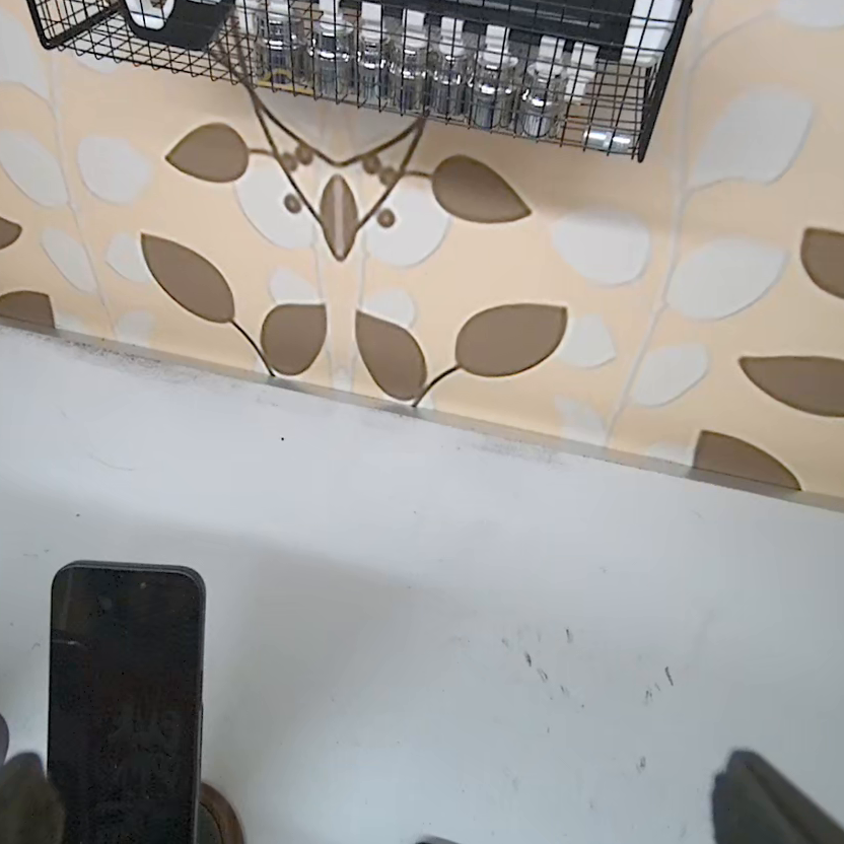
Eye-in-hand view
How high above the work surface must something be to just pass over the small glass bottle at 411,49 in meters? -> 0.355 m
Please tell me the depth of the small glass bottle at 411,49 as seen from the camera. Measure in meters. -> 0.362 m
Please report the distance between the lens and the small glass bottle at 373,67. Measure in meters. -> 0.374 m
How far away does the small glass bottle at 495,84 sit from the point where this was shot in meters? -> 0.355 m
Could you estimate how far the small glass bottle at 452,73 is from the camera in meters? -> 0.362 m
